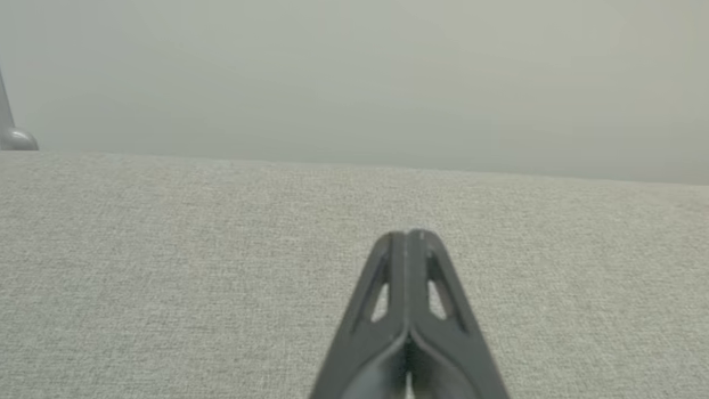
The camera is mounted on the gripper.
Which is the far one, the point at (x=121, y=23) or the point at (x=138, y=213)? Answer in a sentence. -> I think the point at (x=121, y=23).
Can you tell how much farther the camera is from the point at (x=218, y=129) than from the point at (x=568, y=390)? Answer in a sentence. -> My estimate is 436 mm.
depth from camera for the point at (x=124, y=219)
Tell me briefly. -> Around 365 mm.
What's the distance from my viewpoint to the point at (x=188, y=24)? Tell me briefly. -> Roughly 633 mm.
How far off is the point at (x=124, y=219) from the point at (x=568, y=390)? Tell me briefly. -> About 282 mm, straight-line.
